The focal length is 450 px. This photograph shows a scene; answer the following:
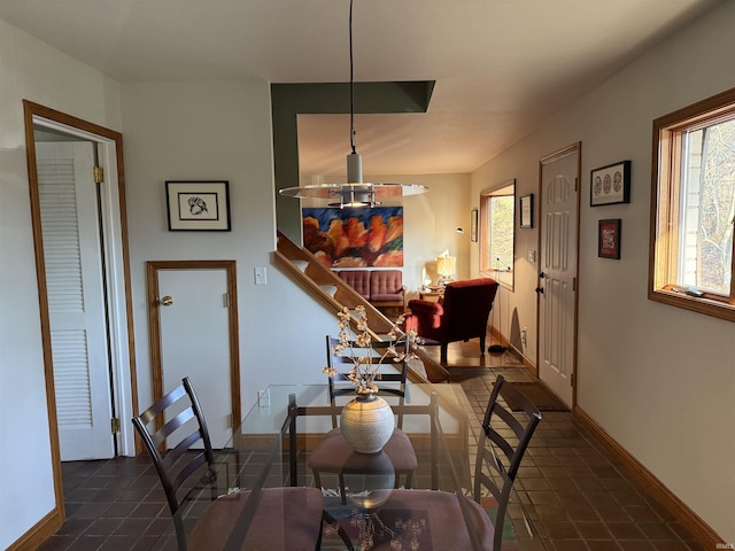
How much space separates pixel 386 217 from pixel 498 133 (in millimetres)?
3224

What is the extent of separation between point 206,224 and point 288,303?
2.37 feet

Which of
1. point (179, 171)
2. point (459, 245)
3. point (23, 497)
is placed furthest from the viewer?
point (459, 245)

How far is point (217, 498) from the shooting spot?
167cm

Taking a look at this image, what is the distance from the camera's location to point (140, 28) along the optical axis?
204 cm

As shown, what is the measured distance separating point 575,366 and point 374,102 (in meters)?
2.46

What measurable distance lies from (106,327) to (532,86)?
312 cm

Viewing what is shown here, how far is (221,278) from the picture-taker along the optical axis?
2.93m

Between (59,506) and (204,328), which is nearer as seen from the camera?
(59,506)

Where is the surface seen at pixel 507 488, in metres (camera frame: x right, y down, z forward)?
(0.47, 0.71, 1.52)

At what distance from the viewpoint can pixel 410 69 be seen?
256 centimetres

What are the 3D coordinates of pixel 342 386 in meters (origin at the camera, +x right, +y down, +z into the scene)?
(-0.14, 0.65, 2.66)

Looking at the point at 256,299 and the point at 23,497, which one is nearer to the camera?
the point at 23,497

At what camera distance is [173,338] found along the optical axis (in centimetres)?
297

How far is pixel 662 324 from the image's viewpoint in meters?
2.36

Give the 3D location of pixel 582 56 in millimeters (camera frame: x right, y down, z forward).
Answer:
(1157, -1175, 2434)

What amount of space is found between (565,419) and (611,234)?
1.45 metres

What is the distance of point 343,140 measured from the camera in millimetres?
4480

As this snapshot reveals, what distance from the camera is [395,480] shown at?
175 cm

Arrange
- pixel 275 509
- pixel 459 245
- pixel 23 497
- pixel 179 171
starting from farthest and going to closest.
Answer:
pixel 459 245
pixel 179 171
pixel 23 497
pixel 275 509

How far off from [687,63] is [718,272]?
989mm

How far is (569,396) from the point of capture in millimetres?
3566
